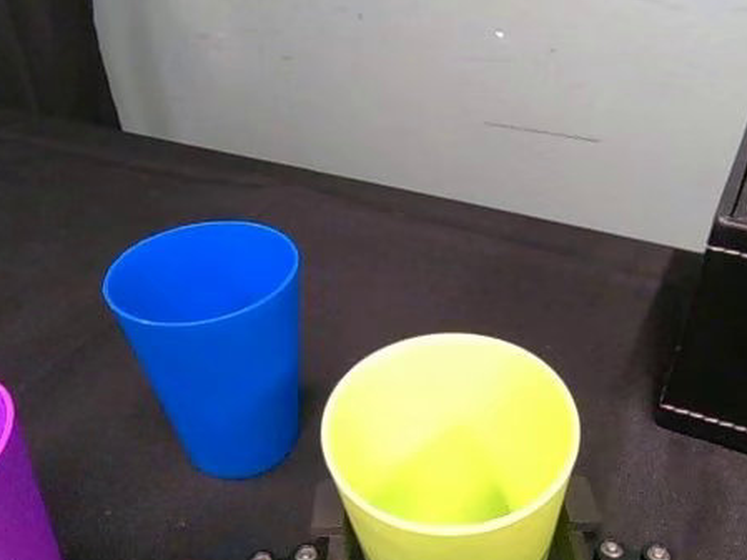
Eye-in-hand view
Roughly how long would you say the blue cup at pixel (205,344) is? Answer in meters. Answer in JSON.

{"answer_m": 0.091}

If I'm looking through this camera, how far away is the blue cup at pixel (205,344)? Answer in meters. Answer in JSON.

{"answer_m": 0.198}

The blue cup at pixel (205,344): how wide? Answer in meters. Answer in JSON.

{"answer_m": 0.054}

Estimate depth: the yellow-green cup at pixel (453,474). Answer in meters. Answer in JSON.

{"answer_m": 0.186}

